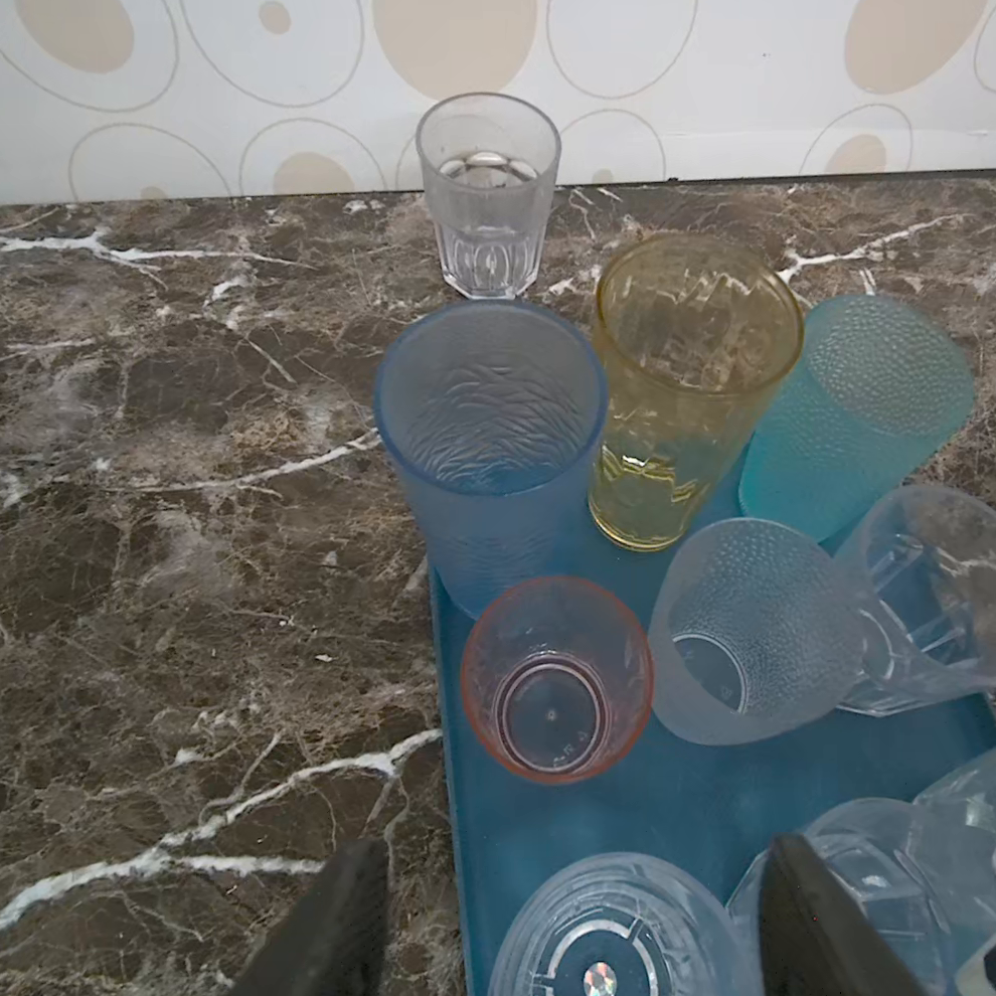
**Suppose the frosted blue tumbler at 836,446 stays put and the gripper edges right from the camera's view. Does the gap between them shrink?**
yes

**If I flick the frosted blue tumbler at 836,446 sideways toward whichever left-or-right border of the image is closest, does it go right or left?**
right

